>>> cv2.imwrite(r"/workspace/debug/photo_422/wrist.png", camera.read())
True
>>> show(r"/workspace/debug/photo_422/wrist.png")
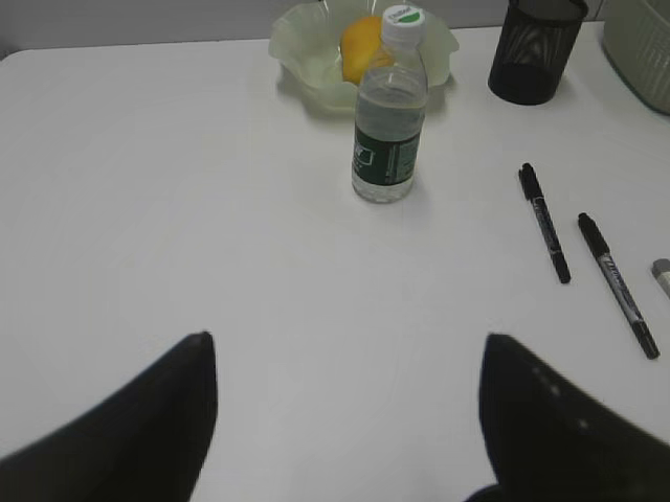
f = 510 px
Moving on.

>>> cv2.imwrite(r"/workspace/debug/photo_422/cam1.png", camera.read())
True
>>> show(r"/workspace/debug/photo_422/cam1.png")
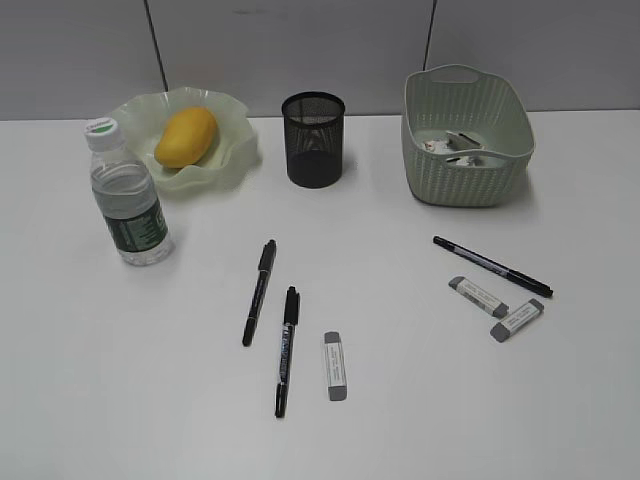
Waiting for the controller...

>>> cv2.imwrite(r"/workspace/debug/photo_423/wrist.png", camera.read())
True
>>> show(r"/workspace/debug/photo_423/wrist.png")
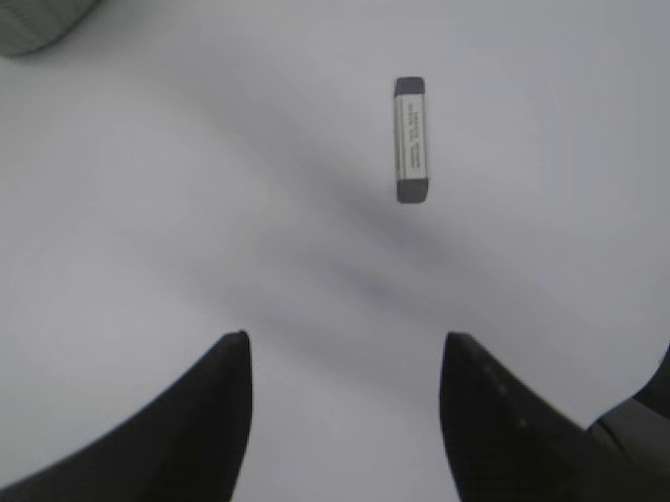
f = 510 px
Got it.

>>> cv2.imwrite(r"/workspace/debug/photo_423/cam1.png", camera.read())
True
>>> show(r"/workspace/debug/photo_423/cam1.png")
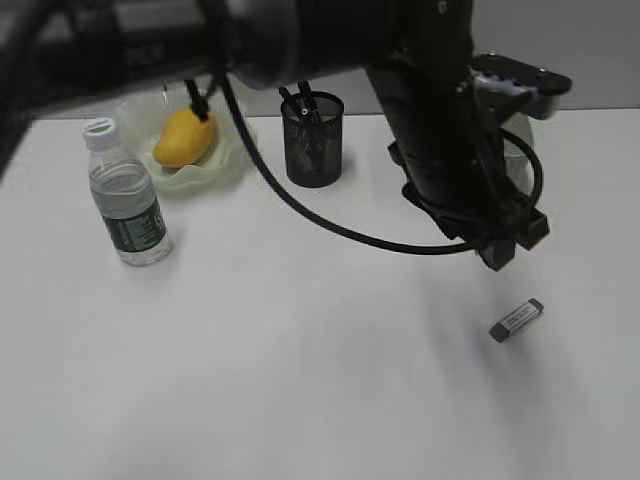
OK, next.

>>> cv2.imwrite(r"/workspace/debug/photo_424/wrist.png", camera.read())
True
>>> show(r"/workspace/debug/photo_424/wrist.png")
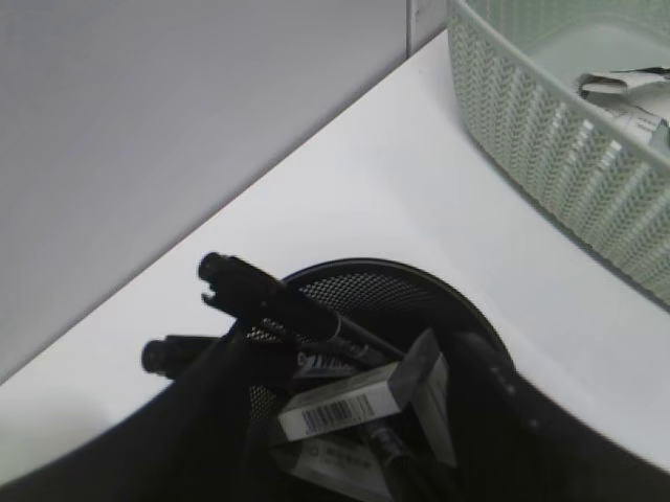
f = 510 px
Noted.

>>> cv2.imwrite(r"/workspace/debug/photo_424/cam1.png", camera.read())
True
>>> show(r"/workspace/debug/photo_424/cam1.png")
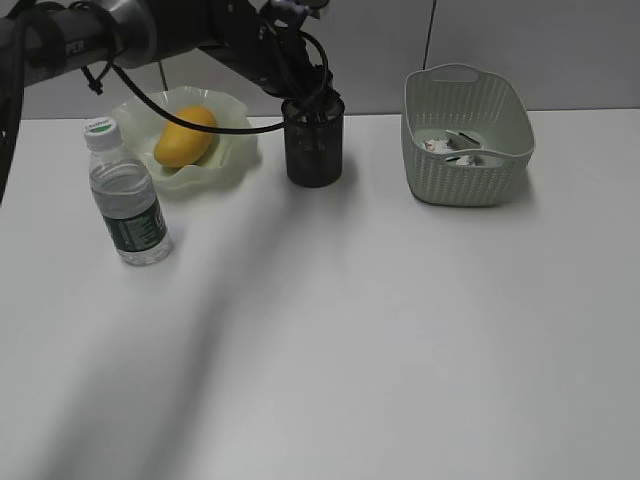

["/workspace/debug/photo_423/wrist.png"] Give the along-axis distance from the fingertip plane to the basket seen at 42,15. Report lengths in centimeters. 14.7 centimetres in the pointing direction.
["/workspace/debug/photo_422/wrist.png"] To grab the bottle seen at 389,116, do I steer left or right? From what I can see, right.
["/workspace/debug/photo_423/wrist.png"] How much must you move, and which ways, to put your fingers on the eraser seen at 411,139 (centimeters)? About 3.6 centimetres to the right, 2.4 centimetres up and 17.3 centimetres forward.
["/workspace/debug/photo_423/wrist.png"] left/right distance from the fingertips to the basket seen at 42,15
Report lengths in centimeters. It's 13.2 centimetres to the left.
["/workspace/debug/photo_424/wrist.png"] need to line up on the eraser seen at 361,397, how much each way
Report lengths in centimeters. Shift 0.4 centimetres to the right and 1.5 centimetres down.
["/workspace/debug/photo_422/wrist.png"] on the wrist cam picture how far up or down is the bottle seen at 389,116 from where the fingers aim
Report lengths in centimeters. Go 1.4 centimetres up.
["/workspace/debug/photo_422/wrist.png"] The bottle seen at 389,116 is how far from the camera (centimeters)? It's 41.5 centimetres away.
